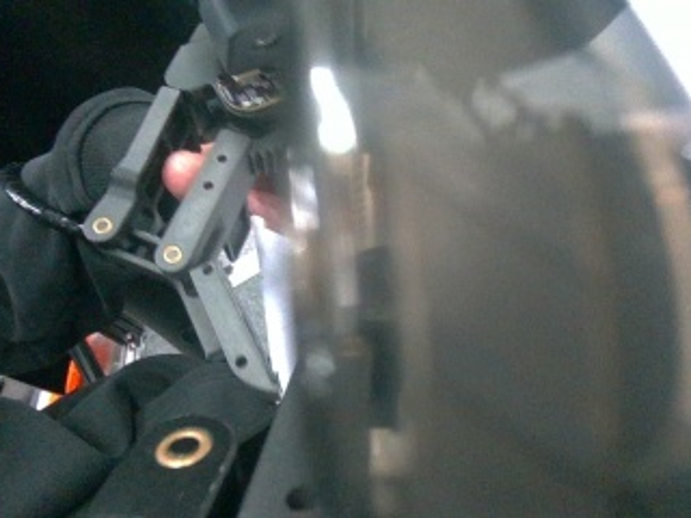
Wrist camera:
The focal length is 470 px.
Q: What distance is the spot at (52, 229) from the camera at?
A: 24.4 centimetres
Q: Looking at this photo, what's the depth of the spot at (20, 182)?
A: 24.0 centimetres
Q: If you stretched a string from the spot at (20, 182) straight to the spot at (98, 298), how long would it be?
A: 8.2 centimetres
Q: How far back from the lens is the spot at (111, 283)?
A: 28.0 centimetres
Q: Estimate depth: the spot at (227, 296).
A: 13.8 centimetres
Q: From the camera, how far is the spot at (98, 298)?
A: 29.1 centimetres
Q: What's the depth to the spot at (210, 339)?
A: 13.6 centimetres
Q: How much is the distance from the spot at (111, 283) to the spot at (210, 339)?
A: 17.5 centimetres
